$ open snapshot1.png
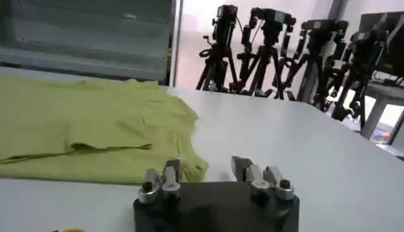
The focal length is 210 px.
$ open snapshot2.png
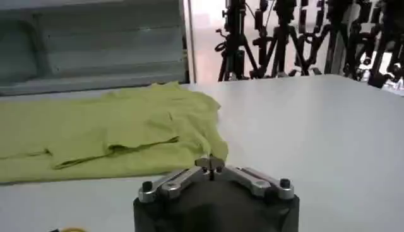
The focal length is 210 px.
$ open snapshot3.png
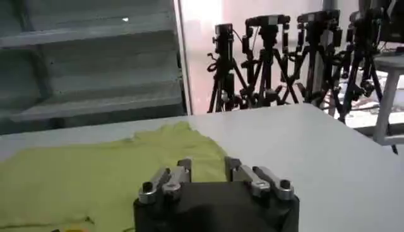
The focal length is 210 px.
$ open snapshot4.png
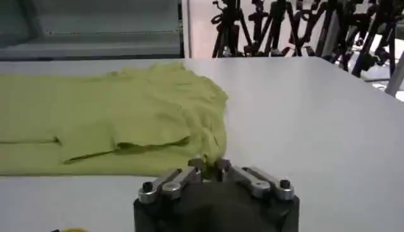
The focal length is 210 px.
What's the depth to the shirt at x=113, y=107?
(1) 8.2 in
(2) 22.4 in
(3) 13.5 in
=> 3
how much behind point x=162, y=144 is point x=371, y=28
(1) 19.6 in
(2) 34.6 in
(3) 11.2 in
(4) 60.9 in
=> 2
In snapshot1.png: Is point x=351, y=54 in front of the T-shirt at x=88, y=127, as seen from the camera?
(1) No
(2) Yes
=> 1
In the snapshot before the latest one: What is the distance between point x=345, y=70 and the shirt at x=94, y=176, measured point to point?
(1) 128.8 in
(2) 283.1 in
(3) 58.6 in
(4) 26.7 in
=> 3
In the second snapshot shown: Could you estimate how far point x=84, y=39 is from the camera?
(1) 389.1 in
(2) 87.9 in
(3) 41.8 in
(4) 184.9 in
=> 3
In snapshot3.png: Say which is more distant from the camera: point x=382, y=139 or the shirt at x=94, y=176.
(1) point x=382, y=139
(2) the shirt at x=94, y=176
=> 1
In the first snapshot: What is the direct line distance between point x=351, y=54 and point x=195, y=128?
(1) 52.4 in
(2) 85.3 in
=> 1
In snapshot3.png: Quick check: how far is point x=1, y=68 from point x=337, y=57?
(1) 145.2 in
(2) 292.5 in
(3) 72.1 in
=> 3
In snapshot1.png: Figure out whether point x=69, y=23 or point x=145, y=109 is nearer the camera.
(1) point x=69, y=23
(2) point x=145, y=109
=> 2
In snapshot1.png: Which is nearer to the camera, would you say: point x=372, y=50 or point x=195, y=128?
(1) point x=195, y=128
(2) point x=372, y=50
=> 1
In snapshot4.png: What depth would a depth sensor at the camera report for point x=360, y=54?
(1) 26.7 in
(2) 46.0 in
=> 2
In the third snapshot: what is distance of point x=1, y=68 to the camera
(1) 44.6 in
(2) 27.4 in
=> 1
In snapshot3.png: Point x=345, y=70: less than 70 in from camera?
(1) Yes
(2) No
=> 1
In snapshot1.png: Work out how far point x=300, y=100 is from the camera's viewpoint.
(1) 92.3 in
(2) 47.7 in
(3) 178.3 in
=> 2
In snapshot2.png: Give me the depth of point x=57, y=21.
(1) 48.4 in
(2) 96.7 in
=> 1
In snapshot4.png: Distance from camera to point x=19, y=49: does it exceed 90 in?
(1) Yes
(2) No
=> 2
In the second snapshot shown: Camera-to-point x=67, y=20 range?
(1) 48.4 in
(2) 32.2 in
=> 1
